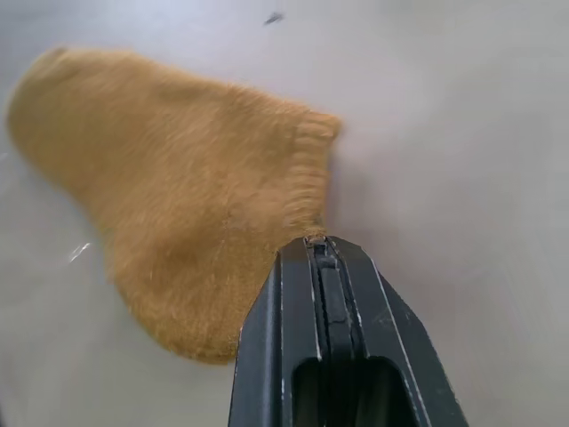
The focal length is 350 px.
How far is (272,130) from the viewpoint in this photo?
0.121 metres

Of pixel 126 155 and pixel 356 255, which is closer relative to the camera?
pixel 356 255

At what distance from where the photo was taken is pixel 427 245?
0.110 m

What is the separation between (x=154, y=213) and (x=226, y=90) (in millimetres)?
54

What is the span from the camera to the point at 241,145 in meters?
0.123

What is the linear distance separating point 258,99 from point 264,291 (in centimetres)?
8.2

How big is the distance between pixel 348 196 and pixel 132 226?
0.249 feet

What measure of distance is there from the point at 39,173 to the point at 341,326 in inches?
6.36

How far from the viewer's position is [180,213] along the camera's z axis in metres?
0.117

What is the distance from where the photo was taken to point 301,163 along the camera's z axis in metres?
0.114

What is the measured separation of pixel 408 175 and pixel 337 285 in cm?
6.5

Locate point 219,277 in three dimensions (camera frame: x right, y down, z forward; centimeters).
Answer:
(-1.8, 1.9, 10.8)

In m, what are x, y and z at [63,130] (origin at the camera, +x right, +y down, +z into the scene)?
(-0.091, -0.035, 0.147)

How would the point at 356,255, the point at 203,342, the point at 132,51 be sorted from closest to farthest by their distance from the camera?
the point at 356,255 < the point at 203,342 < the point at 132,51

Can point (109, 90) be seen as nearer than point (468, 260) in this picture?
No

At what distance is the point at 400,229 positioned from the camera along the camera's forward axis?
0.113 meters

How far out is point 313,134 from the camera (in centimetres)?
11.6

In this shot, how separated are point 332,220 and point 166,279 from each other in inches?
2.24

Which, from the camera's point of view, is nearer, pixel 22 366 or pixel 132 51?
pixel 22 366

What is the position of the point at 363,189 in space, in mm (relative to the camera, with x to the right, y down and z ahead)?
(29, -9, 120)

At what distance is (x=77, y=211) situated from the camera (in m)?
0.147

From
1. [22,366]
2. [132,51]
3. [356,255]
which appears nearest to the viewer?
[356,255]

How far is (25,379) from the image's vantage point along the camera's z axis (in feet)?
0.416
